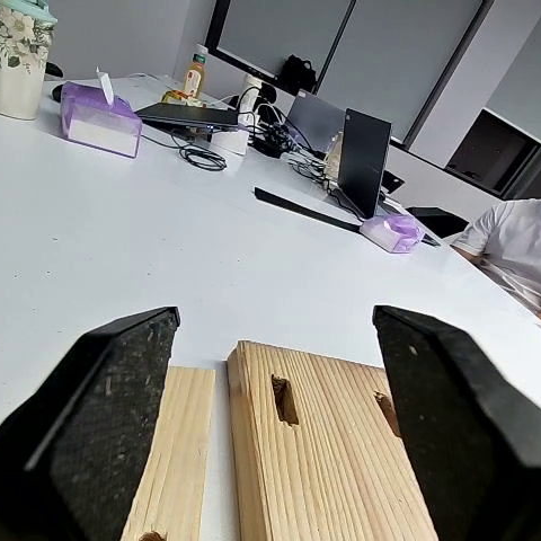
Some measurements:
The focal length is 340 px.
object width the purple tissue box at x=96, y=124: 6.9 cm
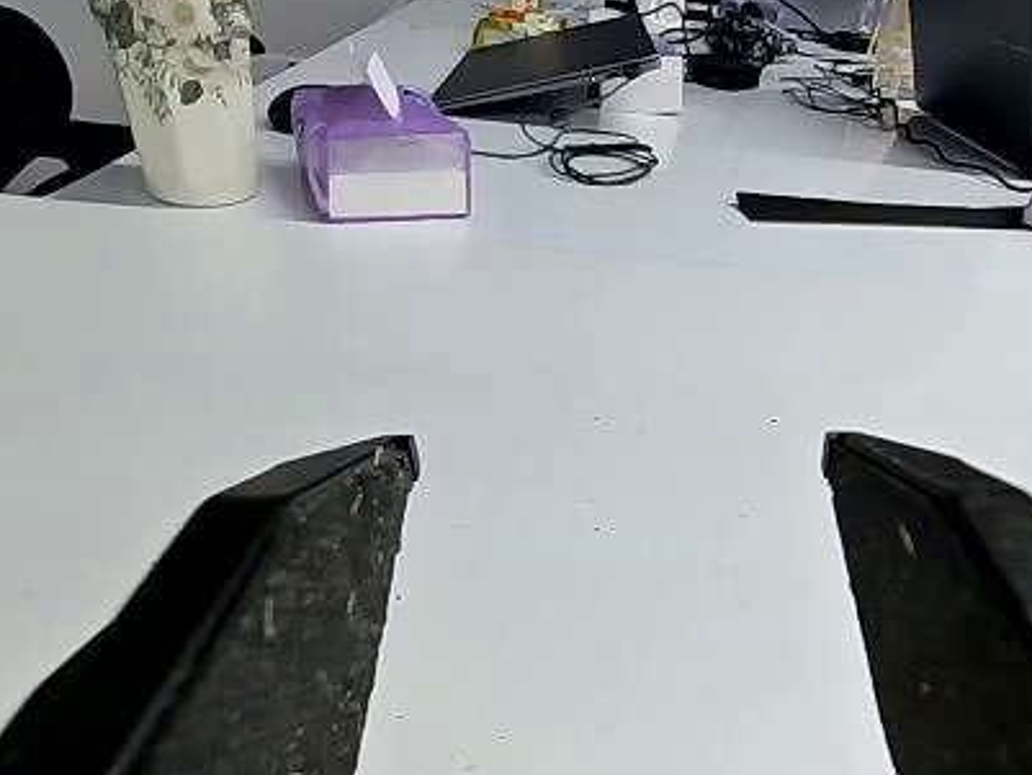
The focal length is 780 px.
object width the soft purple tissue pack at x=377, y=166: 10.8 cm
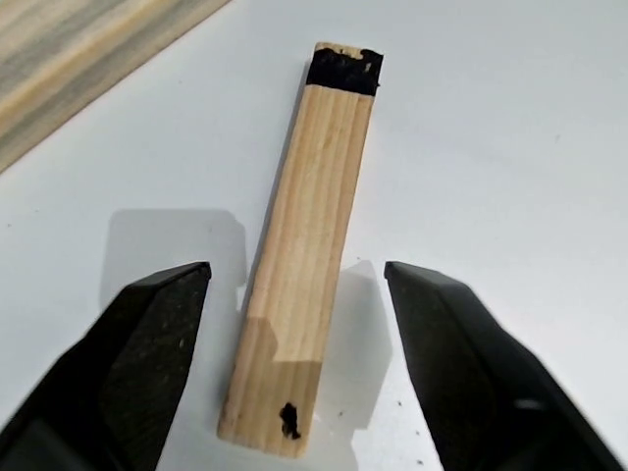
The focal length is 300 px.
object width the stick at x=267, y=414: 2.6 cm
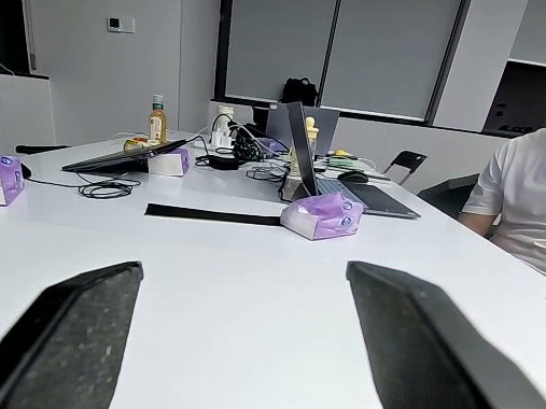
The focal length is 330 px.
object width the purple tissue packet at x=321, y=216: 7.9 cm
